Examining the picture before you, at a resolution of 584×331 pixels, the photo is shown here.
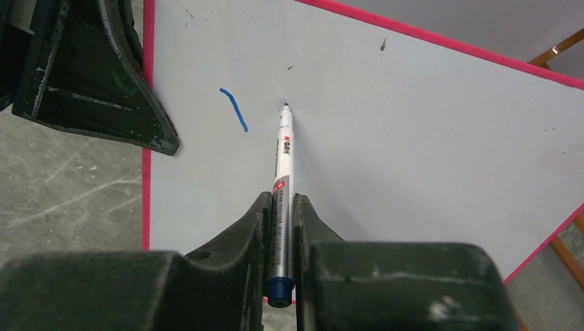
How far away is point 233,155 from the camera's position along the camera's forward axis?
22.9cm

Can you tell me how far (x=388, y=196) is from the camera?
0.272 m

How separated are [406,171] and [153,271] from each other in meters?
0.247

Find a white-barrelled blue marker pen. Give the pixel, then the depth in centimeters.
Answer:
[282, 162], 16.7 centimeters

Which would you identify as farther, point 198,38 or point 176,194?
point 176,194

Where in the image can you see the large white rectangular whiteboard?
[427, 137]

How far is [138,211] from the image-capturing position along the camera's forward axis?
1.137 ft

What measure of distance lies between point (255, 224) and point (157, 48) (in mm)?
138

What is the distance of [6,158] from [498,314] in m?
0.451

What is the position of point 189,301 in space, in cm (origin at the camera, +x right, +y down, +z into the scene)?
(-1.7, 2.1, 4.6)

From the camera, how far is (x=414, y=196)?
10.79 inches

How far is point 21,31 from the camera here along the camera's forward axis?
0.134m

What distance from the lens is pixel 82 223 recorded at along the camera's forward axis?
326 millimetres

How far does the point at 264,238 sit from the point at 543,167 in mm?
285

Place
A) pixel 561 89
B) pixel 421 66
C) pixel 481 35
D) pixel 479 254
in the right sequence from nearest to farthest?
pixel 479 254 < pixel 421 66 < pixel 561 89 < pixel 481 35

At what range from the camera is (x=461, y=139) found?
0.798 ft

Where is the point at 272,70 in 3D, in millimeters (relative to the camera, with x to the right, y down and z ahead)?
(-17, -61, 196)

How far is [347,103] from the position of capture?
0.215 m
